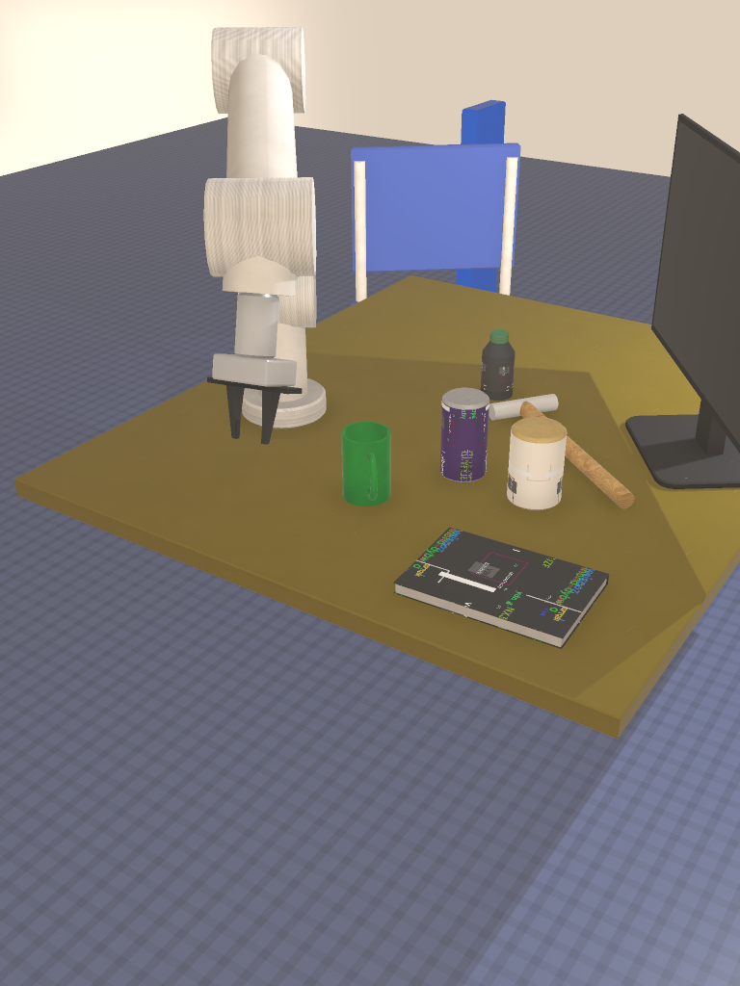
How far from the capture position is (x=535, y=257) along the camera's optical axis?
465.4 cm

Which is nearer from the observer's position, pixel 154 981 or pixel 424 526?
pixel 424 526

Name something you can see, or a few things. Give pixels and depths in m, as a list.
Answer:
- can (536,463): 1.444 m

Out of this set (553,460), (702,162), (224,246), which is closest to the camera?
(224,246)

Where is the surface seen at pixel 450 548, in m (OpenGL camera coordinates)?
(0.101, -0.070, -1.377)

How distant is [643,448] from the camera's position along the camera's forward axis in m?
1.621

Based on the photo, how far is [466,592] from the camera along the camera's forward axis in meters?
1.293

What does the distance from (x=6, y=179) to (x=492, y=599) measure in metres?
5.387

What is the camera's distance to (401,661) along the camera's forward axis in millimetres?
2298

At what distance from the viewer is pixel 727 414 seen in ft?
4.854

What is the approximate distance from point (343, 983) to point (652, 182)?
16.309 feet

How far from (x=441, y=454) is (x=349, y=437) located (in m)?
0.140

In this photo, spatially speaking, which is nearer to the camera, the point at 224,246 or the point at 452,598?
the point at 224,246

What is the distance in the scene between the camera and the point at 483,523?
1458 millimetres

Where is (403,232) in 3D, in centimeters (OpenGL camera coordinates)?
(8.5, 66.5, -279.2)

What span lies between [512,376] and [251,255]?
73.4 cm

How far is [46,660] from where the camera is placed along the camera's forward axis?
2.310m

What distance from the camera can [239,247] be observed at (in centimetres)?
113.7
